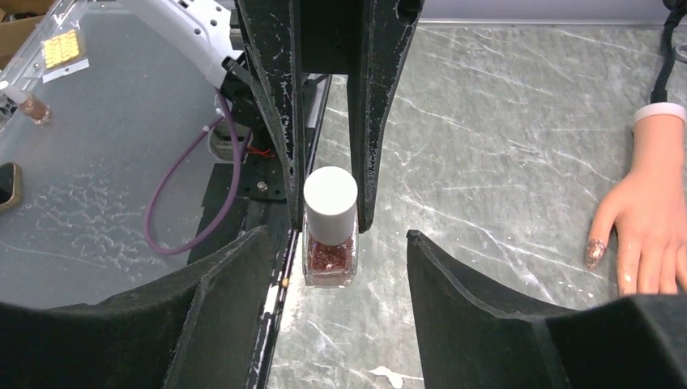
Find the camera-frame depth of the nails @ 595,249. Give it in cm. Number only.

36.5

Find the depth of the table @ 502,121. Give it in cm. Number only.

46.9

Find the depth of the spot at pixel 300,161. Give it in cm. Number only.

12.8

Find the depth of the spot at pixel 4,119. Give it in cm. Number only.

55.9

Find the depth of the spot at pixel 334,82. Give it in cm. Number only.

53.0

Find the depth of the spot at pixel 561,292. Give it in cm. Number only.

36.6

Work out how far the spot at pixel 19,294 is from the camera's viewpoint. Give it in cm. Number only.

42.4

